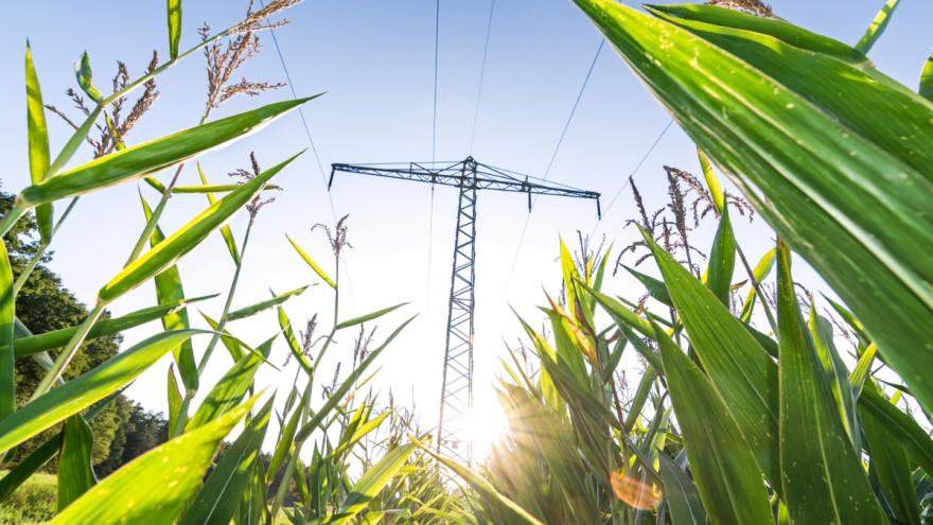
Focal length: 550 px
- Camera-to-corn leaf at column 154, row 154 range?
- 34.2 inches.
